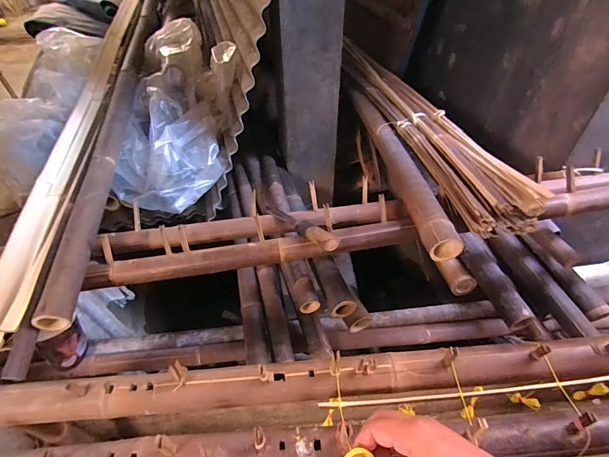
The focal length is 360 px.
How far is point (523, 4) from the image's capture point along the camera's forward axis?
1.248 m

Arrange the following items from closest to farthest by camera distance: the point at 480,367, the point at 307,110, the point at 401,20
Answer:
the point at 480,367 → the point at 307,110 → the point at 401,20

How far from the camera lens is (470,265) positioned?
1277 mm

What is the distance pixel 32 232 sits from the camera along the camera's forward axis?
915 millimetres

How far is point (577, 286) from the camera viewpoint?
1213mm

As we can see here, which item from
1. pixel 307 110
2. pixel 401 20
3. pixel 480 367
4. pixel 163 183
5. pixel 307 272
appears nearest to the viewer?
pixel 480 367

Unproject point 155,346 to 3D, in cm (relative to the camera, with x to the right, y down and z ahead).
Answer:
(-52.9, 41.7, 128.4)

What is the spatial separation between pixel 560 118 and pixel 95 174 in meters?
1.465

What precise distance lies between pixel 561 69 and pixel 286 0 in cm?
89.5

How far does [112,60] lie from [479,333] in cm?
185.8

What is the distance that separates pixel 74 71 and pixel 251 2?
782 millimetres

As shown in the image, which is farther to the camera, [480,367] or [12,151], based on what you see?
[12,151]

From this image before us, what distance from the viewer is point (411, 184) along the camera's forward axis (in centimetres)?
89.6

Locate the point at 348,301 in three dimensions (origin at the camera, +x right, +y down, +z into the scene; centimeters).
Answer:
(12.1, 20.4, 100.8)

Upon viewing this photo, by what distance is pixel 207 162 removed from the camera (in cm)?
119.4

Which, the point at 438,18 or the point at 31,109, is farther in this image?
the point at 438,18

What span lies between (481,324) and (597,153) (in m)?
0.633

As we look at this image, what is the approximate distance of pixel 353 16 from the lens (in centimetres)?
170.6

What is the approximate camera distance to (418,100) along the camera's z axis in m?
1.209

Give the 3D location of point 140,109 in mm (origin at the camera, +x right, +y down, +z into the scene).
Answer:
(-596, -435, 1316)

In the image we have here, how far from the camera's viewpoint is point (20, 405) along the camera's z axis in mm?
623

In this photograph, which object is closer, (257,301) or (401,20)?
(257,301)

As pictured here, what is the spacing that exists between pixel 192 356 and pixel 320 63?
1.082 m
